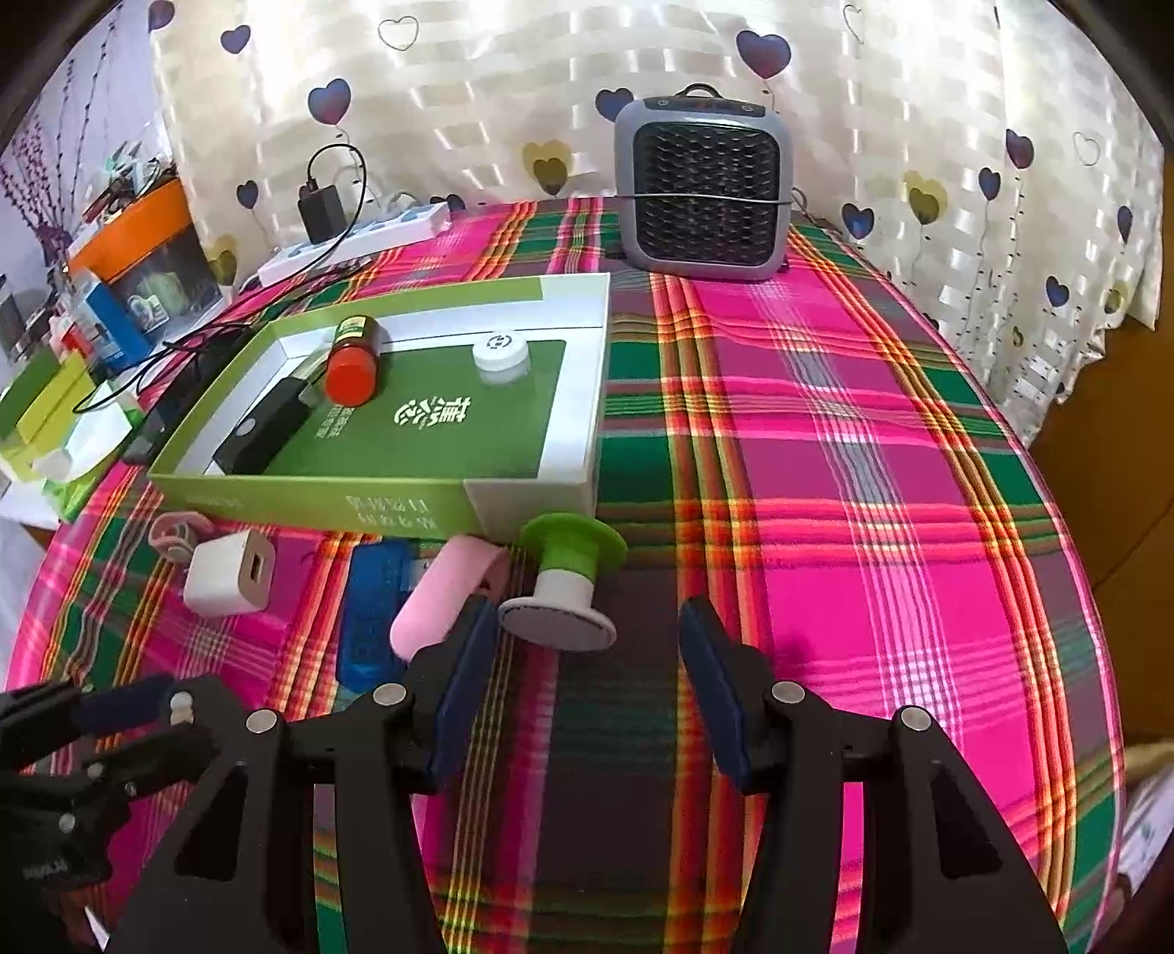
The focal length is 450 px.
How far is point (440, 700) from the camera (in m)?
0.075
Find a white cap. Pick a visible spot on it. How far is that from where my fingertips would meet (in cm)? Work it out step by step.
Where the fingertips would meet: pixel (587, 616), depth ≈ 12.9 cm
White cap: pixel (499, 352), depth ≈ 20.4 cm
Forward = object depth − fingertip depth = 20.4 − 12.9 = 7.5 cm
Right of the fingertips ≈ -4.1 cm
Down from the fingertips ≈ -10.2 cm
Total distance = √(forward² + right² + down²) = √(7.5² + (-4.1)² + (-10.2)²) = 13.3 cm
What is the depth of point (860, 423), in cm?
18.5
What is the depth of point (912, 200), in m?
0.377
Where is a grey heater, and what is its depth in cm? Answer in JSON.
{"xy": [703, 166], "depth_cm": 21.9}
